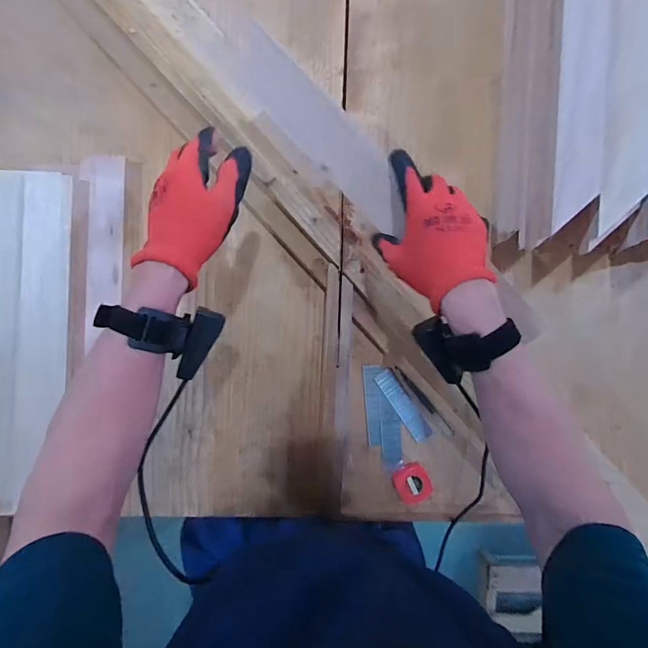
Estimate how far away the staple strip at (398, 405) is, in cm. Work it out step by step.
Edges: (380, 372), (425, 439)
True size ≈ 11.7 cm
Apparent size = √((425 - 380)² + (439 - 372)²) = 81 px
Focal length ≈ 370 px
Depth = focal length · true size / apparent size = 370 · 11.7 / 81 = 53.4 cm
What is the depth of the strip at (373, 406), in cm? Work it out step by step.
Edges: (371, 365), (371, 446)
True size ≈ 11.8 cm
Apparent size = 446 - 365 = 81 px
Depth = focal length · true size / apparent size = 370 · 11.8 / 81 = 53.9 cm
